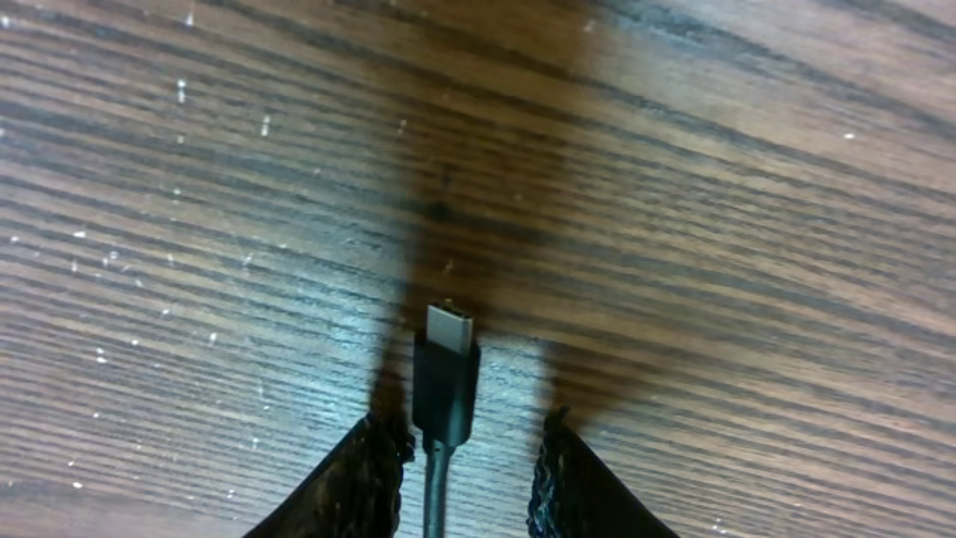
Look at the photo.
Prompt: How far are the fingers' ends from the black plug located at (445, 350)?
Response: It measures 22 mm.

